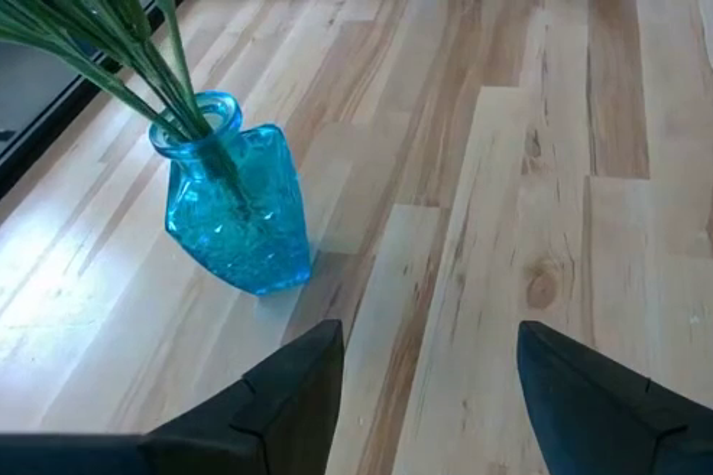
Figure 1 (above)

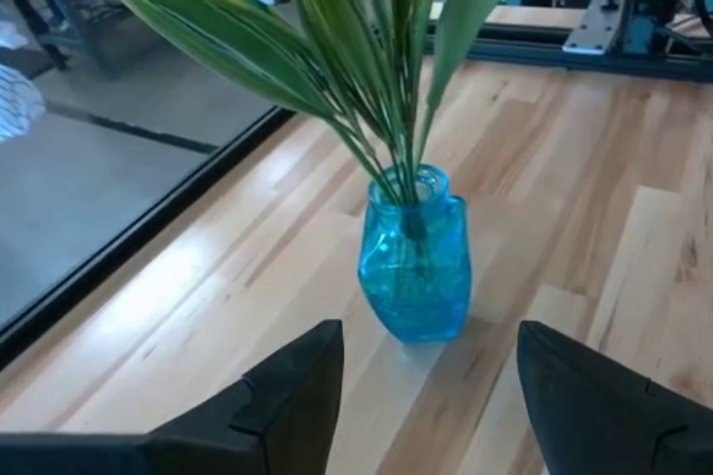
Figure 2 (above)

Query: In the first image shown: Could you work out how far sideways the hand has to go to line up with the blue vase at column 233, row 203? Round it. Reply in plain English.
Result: I'd say 10 centimetres to the left.
